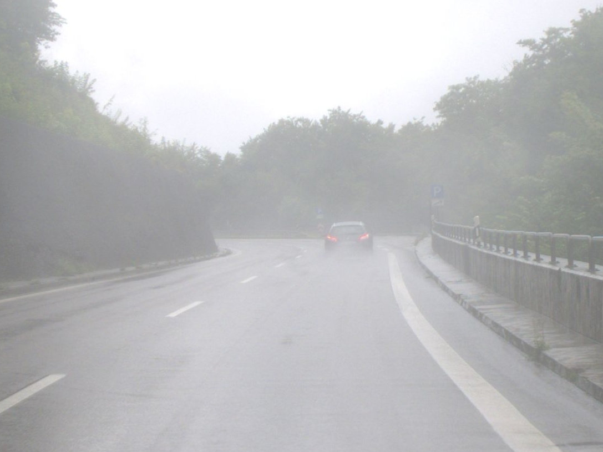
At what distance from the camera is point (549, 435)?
13.3 metres

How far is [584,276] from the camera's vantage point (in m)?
23.2

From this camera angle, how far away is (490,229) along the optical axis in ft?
133

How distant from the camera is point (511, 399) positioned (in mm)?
15985

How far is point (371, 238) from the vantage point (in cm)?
6875

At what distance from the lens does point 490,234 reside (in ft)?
133

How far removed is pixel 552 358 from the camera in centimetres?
1970

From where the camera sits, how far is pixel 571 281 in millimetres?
23910
